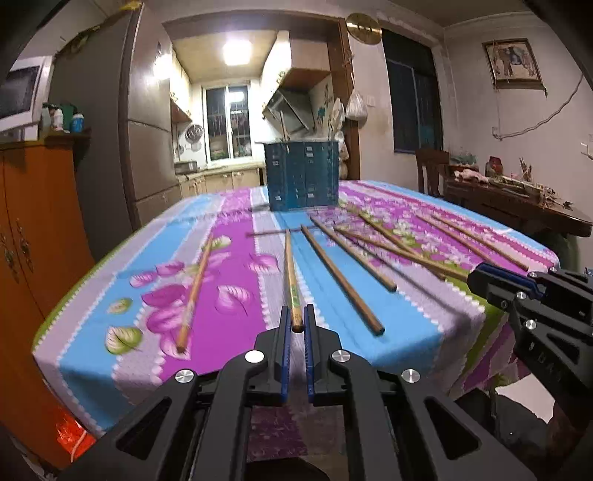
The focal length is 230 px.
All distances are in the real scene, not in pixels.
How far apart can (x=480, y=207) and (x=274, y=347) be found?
1.29 m

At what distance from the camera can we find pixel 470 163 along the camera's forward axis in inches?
63.18

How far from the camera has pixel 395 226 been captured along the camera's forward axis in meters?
0.34

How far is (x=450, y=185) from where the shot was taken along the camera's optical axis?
1.02 metres

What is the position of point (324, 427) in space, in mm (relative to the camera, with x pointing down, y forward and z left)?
(138, 139, -23)

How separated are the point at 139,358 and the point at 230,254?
0.17 m

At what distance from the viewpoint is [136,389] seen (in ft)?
0.34

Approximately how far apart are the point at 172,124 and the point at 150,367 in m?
3.77

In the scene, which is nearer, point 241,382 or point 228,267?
point 241,382

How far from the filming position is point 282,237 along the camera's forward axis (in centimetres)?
32.1

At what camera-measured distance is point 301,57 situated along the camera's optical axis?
1.42 metres

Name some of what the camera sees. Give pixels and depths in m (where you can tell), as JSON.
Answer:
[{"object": "grey fridge", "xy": [148, 148], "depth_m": 0.827}, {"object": "orange cabinet", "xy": [37, 229]}, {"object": "blue perforated utensil holder", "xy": [301, 178], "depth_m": 0.428}, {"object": "cluttered dark side table", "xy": [519, 210]}, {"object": "green-marked chopstick", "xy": [291, 266]}, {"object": "flowered tablecloth", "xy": [229, 281], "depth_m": 0.217}]

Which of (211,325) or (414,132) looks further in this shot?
(414,132)

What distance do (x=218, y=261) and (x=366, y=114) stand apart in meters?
1.72

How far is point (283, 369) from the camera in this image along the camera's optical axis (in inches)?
2.97

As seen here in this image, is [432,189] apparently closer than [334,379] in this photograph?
No

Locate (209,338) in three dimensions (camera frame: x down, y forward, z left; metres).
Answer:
(0.061, 0.146, 0.061)

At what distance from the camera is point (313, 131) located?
230.2 centimetres
